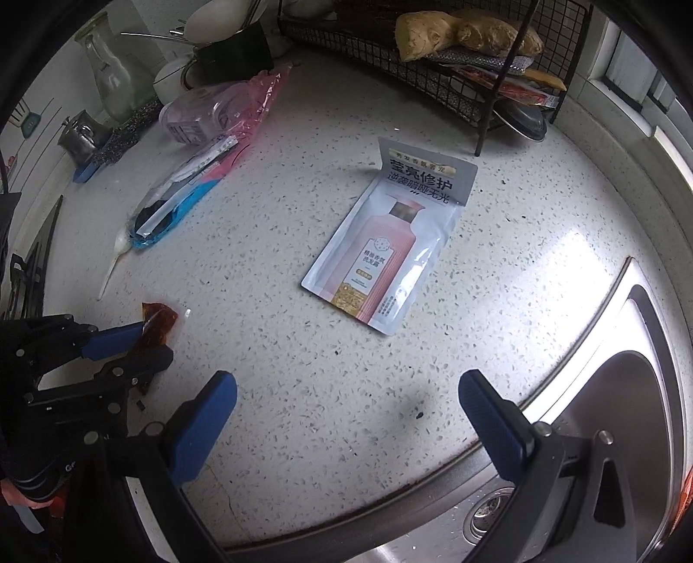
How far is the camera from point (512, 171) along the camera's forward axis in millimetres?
160

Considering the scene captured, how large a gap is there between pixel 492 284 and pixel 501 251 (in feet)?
0.078

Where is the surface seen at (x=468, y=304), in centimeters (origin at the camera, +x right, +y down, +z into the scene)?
(6.6, 0.5, 13.6)

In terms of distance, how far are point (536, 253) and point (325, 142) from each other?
17.6cm

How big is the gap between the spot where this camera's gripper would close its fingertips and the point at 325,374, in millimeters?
15

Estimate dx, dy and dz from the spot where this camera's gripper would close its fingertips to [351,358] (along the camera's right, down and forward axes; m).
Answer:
(0.000, -0.004, 0.006)

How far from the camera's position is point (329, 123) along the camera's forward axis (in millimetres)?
193

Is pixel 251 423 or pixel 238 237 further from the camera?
pixel 238 237

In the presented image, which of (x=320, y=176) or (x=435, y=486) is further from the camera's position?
(x=320, y=176)

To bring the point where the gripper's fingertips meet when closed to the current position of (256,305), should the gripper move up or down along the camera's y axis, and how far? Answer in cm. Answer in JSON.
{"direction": "up", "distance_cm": 3.1}

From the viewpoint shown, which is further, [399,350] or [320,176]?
[320,176]

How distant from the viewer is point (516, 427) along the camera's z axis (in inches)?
2.53

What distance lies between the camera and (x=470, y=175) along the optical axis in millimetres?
131

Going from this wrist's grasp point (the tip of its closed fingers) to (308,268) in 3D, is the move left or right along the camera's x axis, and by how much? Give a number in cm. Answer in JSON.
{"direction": "left", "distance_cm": 2.5}

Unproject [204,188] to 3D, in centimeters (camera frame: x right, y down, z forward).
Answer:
(-11.8, -8.7, 17.8)

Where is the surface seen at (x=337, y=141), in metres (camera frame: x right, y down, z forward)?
(-0.010, -0.122, 0.184)

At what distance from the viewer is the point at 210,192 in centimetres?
18.4

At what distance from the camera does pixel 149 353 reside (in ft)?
0.413

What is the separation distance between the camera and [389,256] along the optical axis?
0.486ft

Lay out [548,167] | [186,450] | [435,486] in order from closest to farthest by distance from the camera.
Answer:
[186,450] < [435,486] < [548,167]

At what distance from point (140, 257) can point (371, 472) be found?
0.240 m

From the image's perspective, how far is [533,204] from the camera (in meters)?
0.150

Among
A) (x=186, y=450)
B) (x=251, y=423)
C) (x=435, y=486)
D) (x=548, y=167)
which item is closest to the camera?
(x=186, y=450)

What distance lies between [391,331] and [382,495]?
91 millimetres

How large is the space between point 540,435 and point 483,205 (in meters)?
0.144

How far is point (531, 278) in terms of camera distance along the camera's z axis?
0.136m

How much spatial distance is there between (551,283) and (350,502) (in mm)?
177
